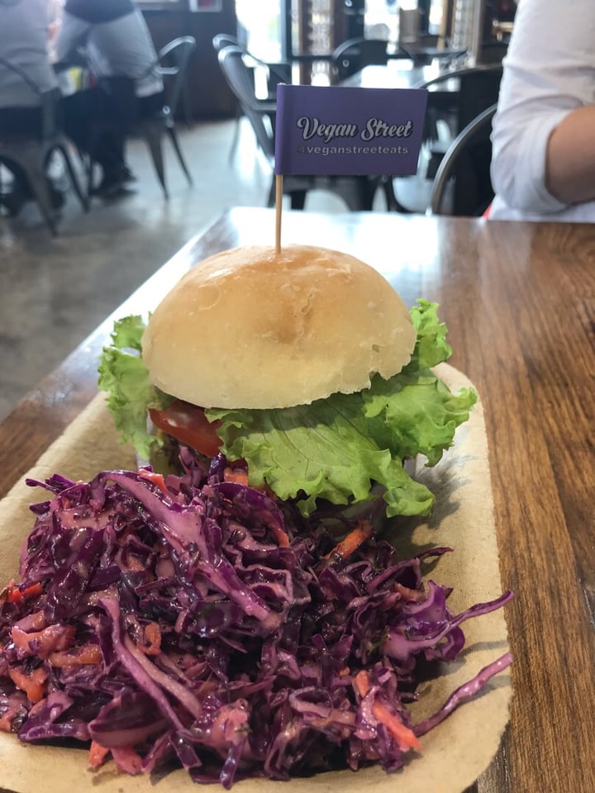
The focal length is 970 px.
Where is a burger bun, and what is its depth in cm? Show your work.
Pixel: (276, 330)
Endpoints: (142, 344), (410, 317)
Size in pixels = sqrt((410 - 142)^2 + (344 - 317)^2) = 269 px
Real size ≈ 9.8 cm
Distance from the camera = focal length * real size / size in pixels = 970 * 9.8 / 269 = 35.3 cm
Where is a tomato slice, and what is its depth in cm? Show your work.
Pixel: (188, 426)
Endpoints: (149, 408), (220, 444)
Size in pixels = sqrt((220 - 149)^2 + (444 - 408)^2) = 80 px
Real size ≈ 3.0 cm
Distance from the camera = focal length * real size / size in pixels = 970 * 3.0 / 80 = 36.4 cm
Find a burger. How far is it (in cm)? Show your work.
Pixel: (291, 377)
Endpoints: (112, 338), (466, 417)
Size in pixels = sqrt((466 - 112)^2 + (417 - 338)^2) = 363 px
Real size ≈ 13.1 cm
Distance from the camera = focal length * real size / size in pixels = 970 * 13.1 / 363 = 35.0 cm
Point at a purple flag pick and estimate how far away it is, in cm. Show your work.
Pixel: (348, 130)
Endpoints: (275, 130), (422, 129)
Size in pixels = sqrt((422 - 275)^2 + (130 - 129)^2) = 147 px
Real size ≈ 5.5 cm
Distance from the camera = focal length * real size / size in pixels = 970 * 5.5 / 147 = 36.3 cm
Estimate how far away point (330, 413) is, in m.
0.355
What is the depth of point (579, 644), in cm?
32.1
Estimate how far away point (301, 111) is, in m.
0.357
